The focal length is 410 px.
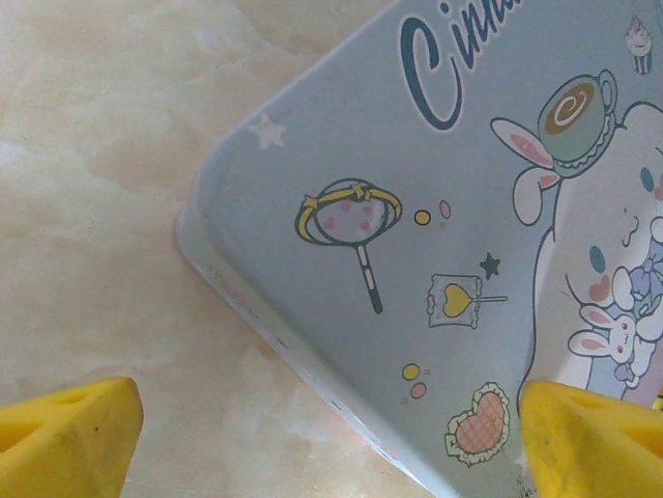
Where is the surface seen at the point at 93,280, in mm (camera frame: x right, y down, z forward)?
(-70, 8, 122)

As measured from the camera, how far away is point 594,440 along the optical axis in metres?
0.069

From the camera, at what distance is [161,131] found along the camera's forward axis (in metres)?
0.132

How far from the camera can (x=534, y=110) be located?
9.9cm

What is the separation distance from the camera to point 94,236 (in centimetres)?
12.3

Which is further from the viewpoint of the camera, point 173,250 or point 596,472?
point 173,250

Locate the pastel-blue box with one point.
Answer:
(414,208)

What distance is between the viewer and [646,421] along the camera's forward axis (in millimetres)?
72

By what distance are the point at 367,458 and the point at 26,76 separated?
17.3 cm

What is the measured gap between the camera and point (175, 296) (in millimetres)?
132

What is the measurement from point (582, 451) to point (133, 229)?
0.127m

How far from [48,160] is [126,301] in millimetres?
47

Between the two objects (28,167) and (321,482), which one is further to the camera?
(321,482)

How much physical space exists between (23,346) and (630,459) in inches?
5.59

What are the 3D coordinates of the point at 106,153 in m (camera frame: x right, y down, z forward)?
(-0.067, -0.031, 0.125)

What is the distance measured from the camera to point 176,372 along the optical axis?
131 millimetres

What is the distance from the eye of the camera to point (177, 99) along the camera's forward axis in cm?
13.4

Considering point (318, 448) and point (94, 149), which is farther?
point (318, 448)
